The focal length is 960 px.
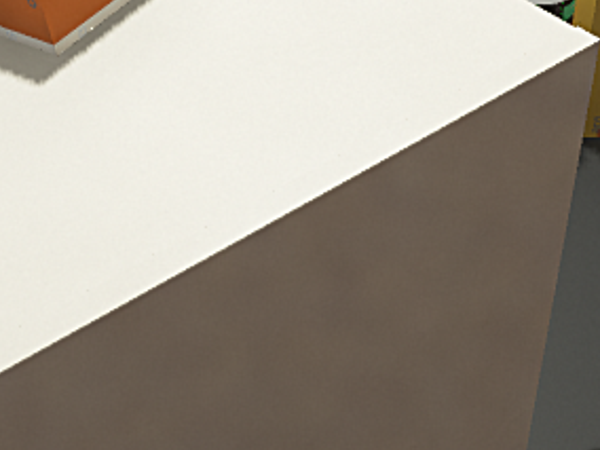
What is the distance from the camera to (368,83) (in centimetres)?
32.3

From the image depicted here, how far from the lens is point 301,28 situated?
349 millimetres

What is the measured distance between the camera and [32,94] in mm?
332

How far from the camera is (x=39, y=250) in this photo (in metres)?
0.277
